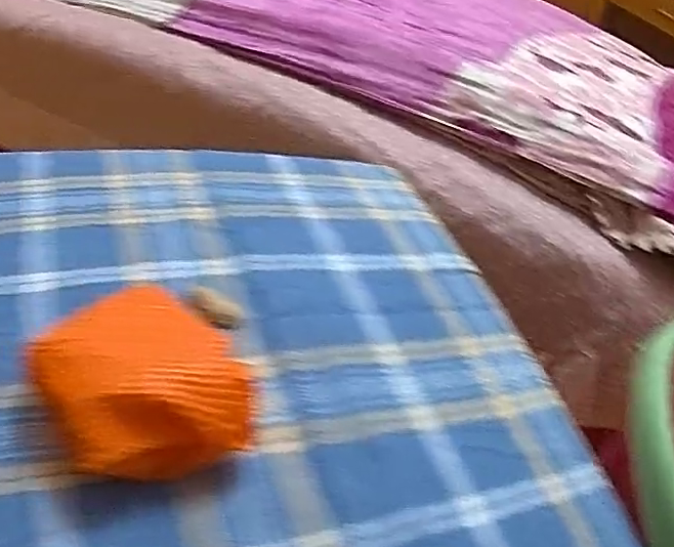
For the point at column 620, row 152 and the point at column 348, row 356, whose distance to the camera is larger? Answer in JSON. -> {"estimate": "point at column 620, row 152"}
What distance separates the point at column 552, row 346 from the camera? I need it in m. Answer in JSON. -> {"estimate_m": 0.702}
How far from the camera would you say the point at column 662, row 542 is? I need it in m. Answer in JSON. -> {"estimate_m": 0.232}
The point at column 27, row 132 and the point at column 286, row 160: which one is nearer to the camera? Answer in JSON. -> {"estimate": "point at column 286, row 160"}
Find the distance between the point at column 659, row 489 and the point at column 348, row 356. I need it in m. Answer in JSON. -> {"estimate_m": 0.155}
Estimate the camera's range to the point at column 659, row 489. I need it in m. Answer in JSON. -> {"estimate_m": 0.244}
